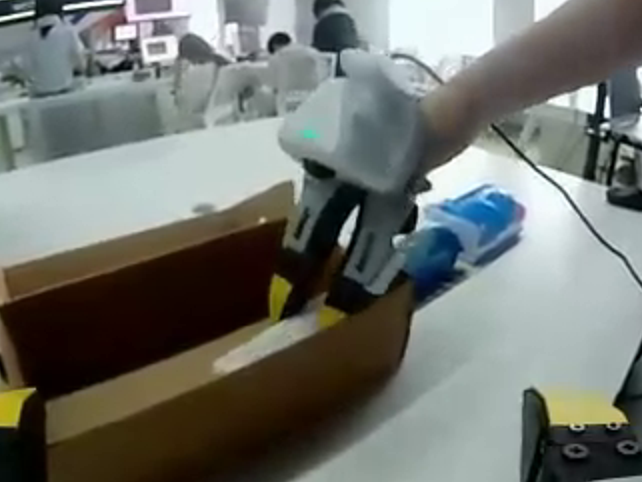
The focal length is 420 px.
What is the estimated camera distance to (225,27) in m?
3.593

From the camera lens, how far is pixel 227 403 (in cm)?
22.7

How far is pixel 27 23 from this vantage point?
4582 mm

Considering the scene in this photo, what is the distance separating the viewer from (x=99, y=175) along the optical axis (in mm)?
819

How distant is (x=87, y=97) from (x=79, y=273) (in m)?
0.876

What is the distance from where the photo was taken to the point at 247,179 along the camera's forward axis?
783mm

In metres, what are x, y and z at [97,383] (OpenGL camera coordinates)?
(-0.185, -0.123, -0.308)

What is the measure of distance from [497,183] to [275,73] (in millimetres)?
2743

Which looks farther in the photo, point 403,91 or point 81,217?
point 81,217

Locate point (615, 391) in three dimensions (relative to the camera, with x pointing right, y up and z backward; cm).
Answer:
(26.6, -13.7, -29.5)

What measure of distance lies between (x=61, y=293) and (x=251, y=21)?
4040 millimetres

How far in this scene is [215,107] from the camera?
2664 mm

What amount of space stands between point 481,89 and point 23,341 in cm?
39.1

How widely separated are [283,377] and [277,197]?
234 mm

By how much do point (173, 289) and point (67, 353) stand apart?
0.358ft

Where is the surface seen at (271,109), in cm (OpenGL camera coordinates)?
(-38.6, 104.4, -322.9)

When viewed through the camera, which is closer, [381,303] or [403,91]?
[403,91]

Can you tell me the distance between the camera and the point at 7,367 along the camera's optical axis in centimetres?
21.2

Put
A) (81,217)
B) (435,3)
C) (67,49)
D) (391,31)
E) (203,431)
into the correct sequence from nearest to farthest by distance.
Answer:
(203,431), (81,217), (67,49), (435,3), (391,31)

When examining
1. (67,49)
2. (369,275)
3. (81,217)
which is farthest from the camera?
(67,49)

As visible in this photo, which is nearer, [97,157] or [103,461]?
[103,461]

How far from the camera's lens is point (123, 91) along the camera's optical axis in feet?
3.592

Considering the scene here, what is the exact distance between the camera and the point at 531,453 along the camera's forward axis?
0.089 m
